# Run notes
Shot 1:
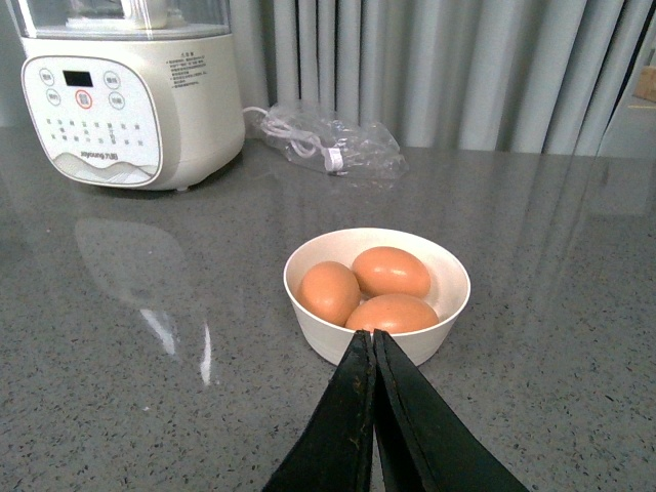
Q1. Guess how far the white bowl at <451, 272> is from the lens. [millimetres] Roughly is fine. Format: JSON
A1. {"value_mm": 277}

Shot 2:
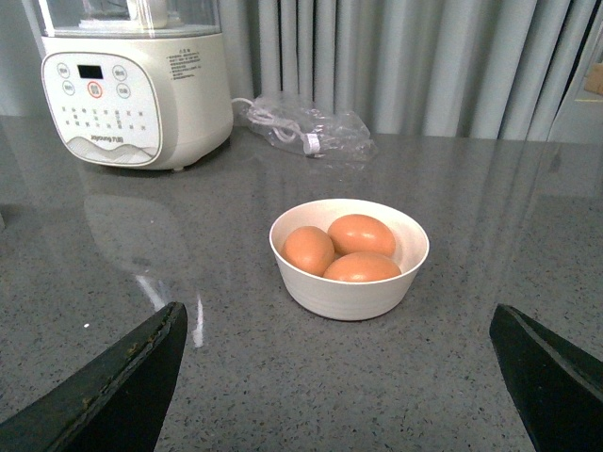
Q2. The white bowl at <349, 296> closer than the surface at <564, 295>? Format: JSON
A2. {"value": true}

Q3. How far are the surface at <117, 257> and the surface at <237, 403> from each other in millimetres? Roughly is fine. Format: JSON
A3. {"value_mm": 197}

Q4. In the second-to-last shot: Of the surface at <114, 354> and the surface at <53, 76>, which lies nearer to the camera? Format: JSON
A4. {"value": "surface at <114, 354>"}

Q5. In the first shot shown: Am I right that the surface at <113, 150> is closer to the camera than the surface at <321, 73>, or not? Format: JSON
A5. {"value": true}

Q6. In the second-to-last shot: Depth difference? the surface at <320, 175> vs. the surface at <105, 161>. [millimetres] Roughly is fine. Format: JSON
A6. {"value_mm": 111}

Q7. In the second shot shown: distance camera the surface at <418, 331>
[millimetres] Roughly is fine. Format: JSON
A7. {"value_mm": 262}

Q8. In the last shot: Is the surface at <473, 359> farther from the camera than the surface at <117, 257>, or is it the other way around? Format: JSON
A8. {"value": "surface at <117, 257>"}

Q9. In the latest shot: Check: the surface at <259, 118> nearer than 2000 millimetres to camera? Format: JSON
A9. {"value": true}

